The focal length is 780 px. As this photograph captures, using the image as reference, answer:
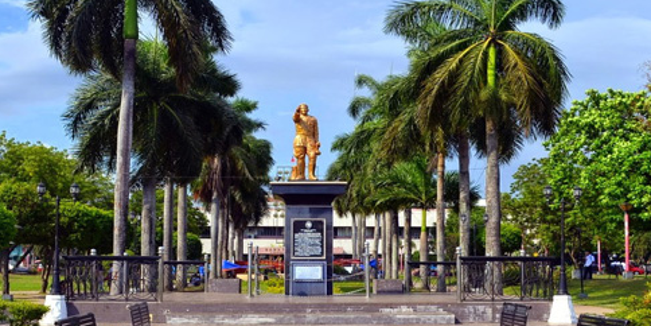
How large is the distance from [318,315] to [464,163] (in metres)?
14.5

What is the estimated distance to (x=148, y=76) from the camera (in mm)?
30722

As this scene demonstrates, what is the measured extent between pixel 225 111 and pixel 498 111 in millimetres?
12791

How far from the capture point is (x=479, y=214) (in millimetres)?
66184

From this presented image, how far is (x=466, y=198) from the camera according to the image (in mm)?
29924

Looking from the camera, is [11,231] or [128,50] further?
[11,231]

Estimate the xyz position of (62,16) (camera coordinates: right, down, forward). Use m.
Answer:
(-8.48, -4.70, 25.99)

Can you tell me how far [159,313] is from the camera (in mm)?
18399

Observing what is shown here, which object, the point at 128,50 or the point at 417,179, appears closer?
the point at 128,50

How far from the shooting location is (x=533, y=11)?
84.7 ft

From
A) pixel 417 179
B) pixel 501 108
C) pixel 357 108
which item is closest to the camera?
pixel 501 108

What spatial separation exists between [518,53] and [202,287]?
20800mm

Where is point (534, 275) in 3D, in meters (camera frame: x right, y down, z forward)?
(5.32, 2.86, 19.62)

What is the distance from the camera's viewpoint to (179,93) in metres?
30.7

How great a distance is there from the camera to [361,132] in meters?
42.1

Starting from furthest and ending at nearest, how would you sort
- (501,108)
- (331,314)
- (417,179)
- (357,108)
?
(357,108) > (417,179) > (501,108) > (331,314)

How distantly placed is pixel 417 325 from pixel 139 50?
18877 mm

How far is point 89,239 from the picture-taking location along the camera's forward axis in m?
41.6

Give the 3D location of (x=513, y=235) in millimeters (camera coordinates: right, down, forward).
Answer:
(15825, 6066, 65238)

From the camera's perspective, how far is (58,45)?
26105 millimetres

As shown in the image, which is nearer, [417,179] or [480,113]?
[480,113]

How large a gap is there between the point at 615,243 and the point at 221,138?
3559 cm

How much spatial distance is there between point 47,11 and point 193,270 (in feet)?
81.5
